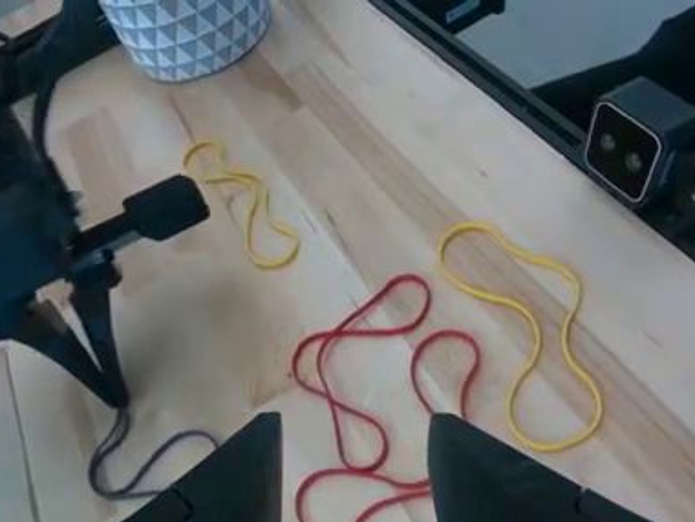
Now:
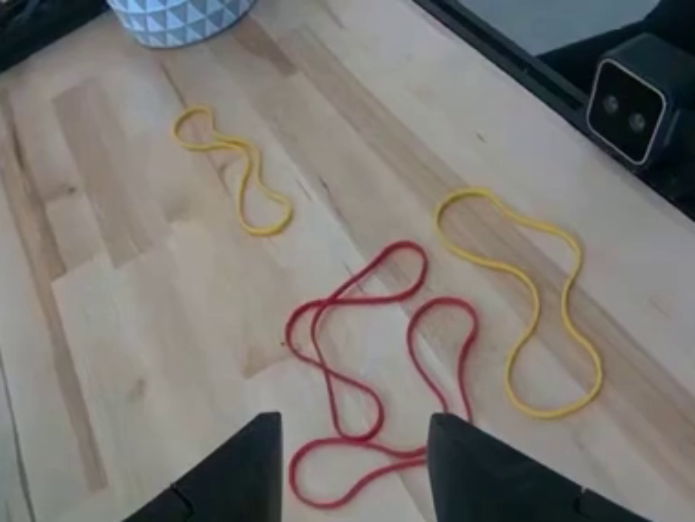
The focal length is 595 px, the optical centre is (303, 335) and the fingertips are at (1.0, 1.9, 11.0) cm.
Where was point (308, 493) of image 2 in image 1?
out of view
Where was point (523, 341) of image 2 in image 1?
[525, 374]
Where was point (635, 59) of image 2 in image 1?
[631, 103]
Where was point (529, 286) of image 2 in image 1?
[530, 320]
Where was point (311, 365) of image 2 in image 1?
[316, 395]
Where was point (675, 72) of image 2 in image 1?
[670, 116]
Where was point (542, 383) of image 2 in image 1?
[543, 416]
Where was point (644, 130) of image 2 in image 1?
[640, 170]
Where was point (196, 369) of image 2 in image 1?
[204, 399]
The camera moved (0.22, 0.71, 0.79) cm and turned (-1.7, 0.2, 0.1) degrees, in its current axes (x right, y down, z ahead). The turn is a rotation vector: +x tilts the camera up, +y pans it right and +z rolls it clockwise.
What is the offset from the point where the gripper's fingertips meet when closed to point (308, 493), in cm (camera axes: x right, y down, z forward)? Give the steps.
Match in image 1: out of view, so can't triangulate
Depth ≈ 27.4 cm
Right of the camera = (x - centre x) · depth / focal length = (308 - 303) · 27.4 / 595 = 0.2 cm
Down from the camera = (y - centre y) · depth / focal length = (493 - 335) · 27.4 / 595 = 7.3 cm
From the fingertips = (right, down, depth) - fingertips = (0.2, 7.3, 27.4) - (1.0, 1.9, 11.0) = (-0.8, 5.4, 16.4) cm
Between the fingers? no
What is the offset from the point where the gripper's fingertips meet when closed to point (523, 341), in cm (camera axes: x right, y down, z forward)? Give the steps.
Match in image 1: (525, 374)
Lens distortion: small
Corrected for the turn = (525, 374) rotated by (1.7, -0.2, -0.1) degrees = (522, 356)
Disparity in y = 356 - 341 = 15 px
Pixels from centre = 356 - 335 = 21 px
Depth = (focal length · move down - pixels from centre · move ahead) / disparity = (595 · 0.71 - 21 · 0.79) / 15 = (422.45 - 16.59) / 15 = 405.86 / 15 = 27.1 cm
Right of the camera = (x - centre x) · depth / focal length = (523 - 303) · 27.1 / 595 = 10.0 cm
Down from the camera = (y - centre y) · depth / focal length = (341 - 335) · 27.1 / 595 = 0.3 cm
From the fingertips = (right, down, depth) - fingertips = (10.0, 0.3, 27.1) - (1.0, 1.9, 11.0) = (9.0, -1.6, 16.1) cm
Between the fingers? no
